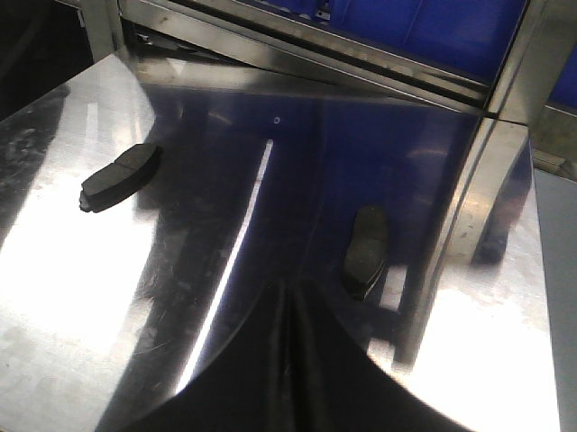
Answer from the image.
* **point 413,77 depth from viewpoint:** 60.7 centimeters.
* **point 332,256 distance to camera:** 40.8 centimeters.
* **point 87,32 camera range:** 73.1 centimeters.
* **direct distance point 370,247–point 413,77:** 31.0 centimeters.
* **point 370,247 camera depth:** 39.9 centimeters.
* **more remote of point 448,394 and point 210,411:** Point 448,394.
* **point 424,364 depth estimate:** 33.4 centimeters.
